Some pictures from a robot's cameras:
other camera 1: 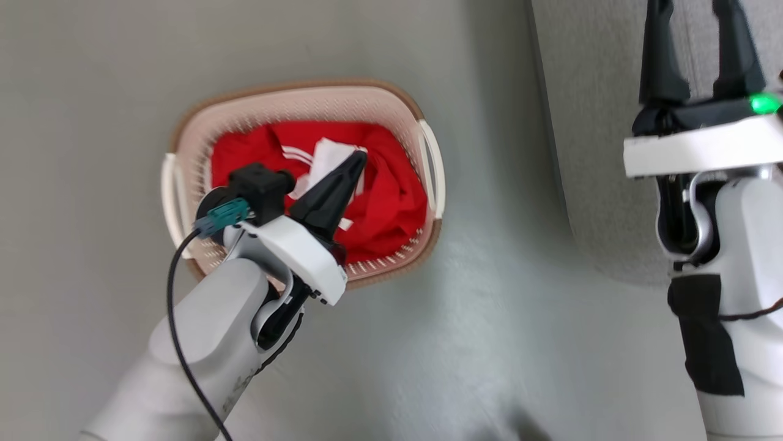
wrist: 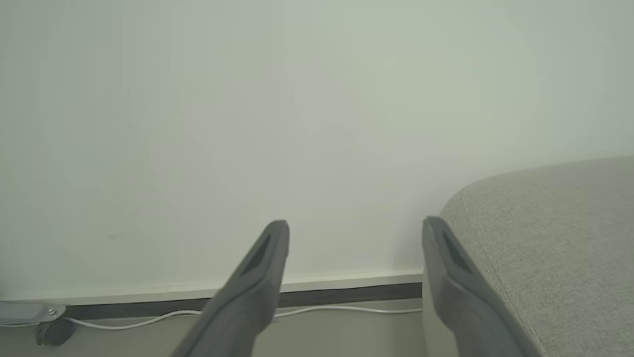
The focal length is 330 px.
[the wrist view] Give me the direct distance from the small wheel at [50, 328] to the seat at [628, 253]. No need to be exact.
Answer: Roughly 96 centimetres.
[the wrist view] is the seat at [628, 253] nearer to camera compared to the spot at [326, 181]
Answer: Yes.
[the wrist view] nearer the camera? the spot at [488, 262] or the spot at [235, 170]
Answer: The spot at [488, 262].
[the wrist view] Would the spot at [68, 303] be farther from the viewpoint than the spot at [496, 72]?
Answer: Yes.
